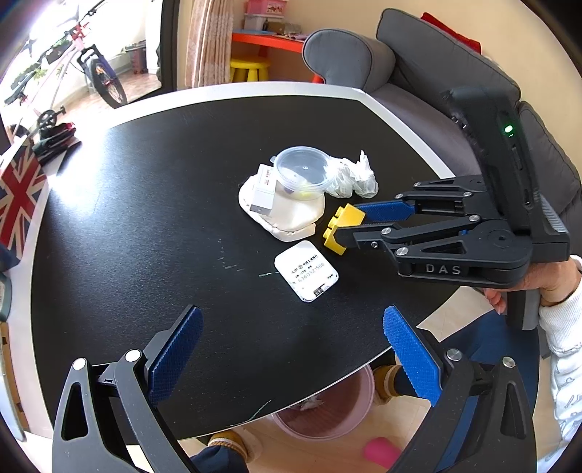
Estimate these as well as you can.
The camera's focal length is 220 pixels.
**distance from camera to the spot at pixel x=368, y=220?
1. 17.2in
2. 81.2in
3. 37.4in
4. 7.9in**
4.

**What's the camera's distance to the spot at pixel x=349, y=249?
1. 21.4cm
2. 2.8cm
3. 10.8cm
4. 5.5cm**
1.

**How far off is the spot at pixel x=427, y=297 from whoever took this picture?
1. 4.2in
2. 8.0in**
2.

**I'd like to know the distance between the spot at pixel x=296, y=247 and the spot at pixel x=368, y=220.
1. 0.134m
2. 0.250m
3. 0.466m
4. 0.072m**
4.

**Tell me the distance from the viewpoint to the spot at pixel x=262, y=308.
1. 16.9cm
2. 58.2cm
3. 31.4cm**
1.

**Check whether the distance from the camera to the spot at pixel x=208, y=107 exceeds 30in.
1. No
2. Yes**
1.

